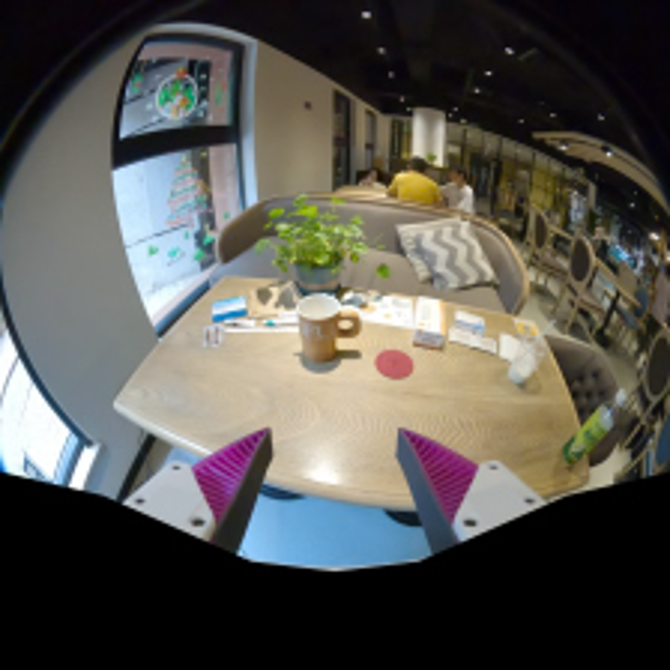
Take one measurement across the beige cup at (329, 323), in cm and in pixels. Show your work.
Physical size ~ 14.6 cm
Endpoints: (325, 293), (334, 358)
Size in pixels = sqrt((334 - 325)**2 + (358 - 293)**2) = 66 px
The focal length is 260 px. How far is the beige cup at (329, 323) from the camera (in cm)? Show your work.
Distance from the camera = focal length * physical size / size in pixels = 260 * 14.6 / 66 = 57.5 cm
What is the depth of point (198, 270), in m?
1.516
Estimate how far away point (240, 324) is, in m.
0.683
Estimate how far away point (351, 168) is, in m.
4.006
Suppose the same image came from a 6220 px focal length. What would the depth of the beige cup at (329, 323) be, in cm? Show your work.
Distance from the camera = focal length * physical size / size in pixels = 6220 * 14.6 / 66 = 1375.9 cm
